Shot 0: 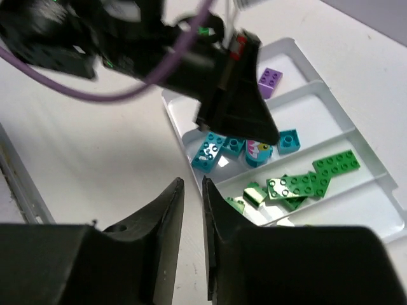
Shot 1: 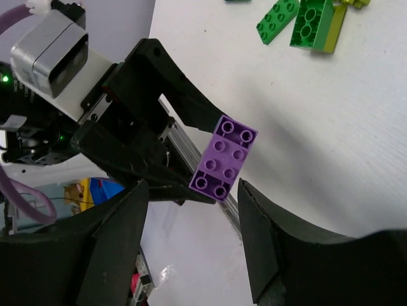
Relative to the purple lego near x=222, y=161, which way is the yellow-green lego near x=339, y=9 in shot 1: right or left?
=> Right
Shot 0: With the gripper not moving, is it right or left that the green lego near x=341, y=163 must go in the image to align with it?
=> Left
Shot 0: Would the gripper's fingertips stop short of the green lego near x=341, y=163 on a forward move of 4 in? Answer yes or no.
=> Yes
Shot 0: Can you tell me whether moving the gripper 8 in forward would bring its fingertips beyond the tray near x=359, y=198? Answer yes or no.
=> Yes
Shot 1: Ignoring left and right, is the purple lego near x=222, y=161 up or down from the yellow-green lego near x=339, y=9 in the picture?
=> Down
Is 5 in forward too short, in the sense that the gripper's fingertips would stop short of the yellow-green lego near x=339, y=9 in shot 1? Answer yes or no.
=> Yes
